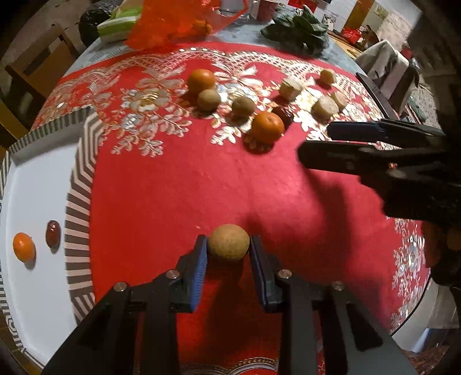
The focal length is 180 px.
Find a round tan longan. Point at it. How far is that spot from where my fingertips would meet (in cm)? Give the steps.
Where the fingertips would meet: at (228, 240), depth ≈ 13.1 cm
Round tan longan: at (228, 243), depth ≈ 10.4 cm
Ahead = object depth − fingertip depth = 10.4 − 13.1 = -2.7 cm
Right of the fingertips ≈ 0.0 cm
Down from the fingertips ≈ -0.5 cm
Straight-line distance = √(ahead² + right² + down²) = √((-2.7)² + 0.0² + (-0.5)²) = 2.7 cm
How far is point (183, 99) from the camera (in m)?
0.18
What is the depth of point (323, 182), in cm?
16.8
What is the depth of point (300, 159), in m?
0.11
